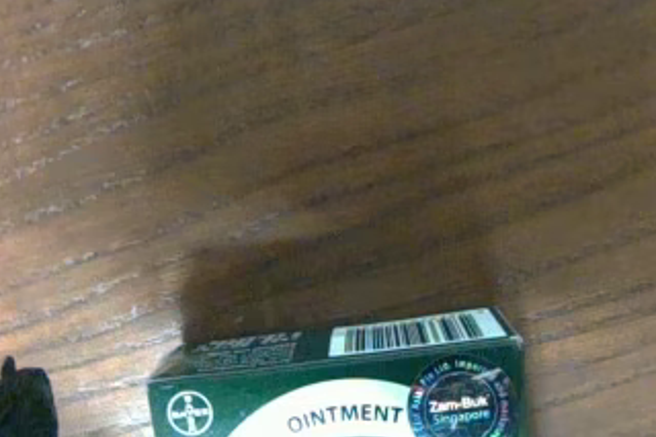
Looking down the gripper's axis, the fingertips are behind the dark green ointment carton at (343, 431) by one centimetre.
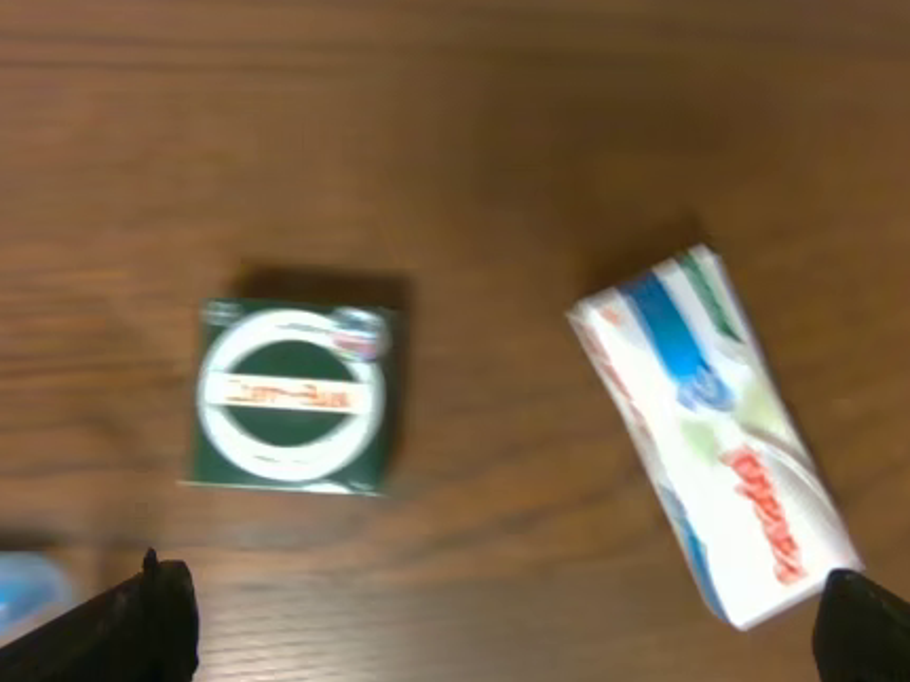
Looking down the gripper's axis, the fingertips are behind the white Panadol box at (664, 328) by fifteen centimetres.
